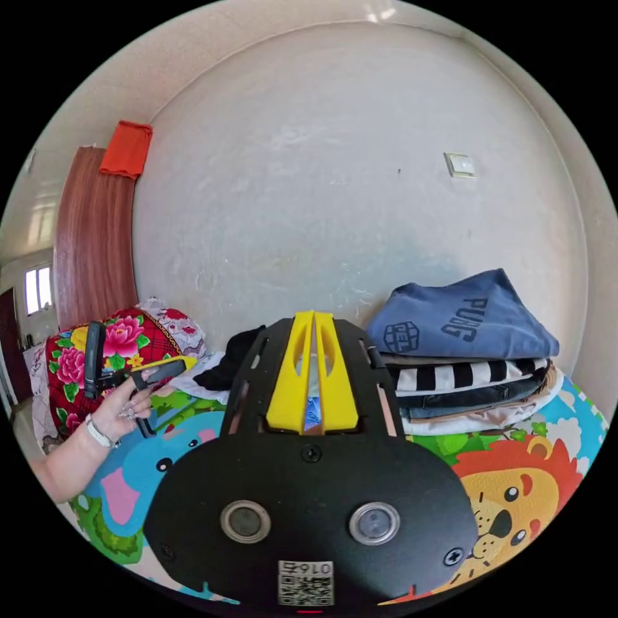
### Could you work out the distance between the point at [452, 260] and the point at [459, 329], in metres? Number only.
0.407

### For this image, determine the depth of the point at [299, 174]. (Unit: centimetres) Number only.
58.9

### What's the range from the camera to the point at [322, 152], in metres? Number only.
0.541

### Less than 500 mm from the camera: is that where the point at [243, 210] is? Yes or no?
no

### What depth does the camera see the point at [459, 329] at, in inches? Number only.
10.4

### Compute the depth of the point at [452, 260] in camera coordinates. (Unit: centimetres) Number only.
51.3

